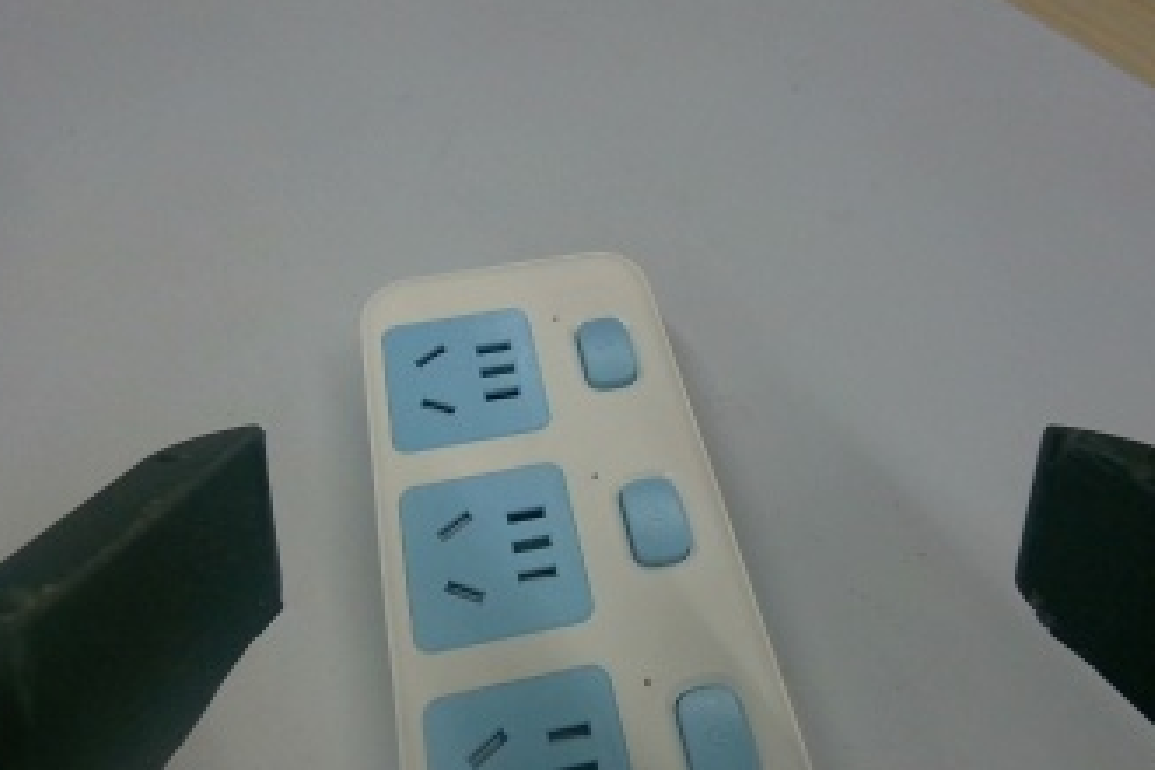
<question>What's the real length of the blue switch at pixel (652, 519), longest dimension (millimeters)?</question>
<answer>around 18 mm</answer>
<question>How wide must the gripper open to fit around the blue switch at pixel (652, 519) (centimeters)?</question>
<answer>around 1.1 cm</answer>
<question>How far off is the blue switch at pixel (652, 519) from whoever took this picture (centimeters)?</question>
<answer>around 15.1 cm</answer>
